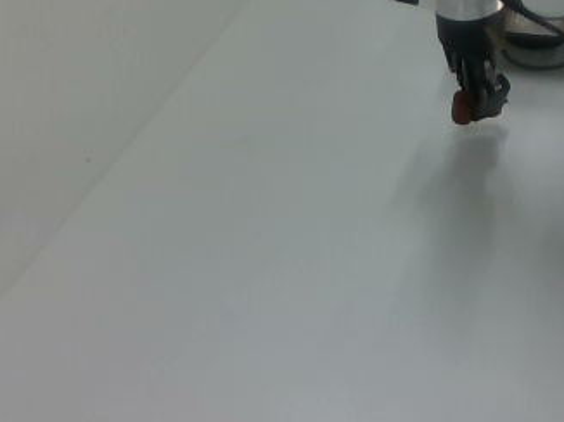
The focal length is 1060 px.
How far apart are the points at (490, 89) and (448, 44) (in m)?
0.067
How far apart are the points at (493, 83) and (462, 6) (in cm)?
10.9
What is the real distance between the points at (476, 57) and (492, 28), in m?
0.042
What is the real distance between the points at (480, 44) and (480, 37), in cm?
1.0
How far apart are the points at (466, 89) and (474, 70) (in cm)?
7.8
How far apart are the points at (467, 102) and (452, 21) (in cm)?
17.2
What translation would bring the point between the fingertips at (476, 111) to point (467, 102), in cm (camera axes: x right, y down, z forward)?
-1.0, -1.1, 0.5
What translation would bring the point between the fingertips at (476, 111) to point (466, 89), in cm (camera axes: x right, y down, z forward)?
-1.5, -2.6, -1.3
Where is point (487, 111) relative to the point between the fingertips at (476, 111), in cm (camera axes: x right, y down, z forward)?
0.6, 0.2, -3.2
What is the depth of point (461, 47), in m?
1.151
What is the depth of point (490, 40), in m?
1.145
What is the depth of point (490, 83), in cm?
116.3
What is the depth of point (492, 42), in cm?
114.8
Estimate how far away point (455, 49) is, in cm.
115.7
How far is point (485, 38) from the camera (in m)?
1.140
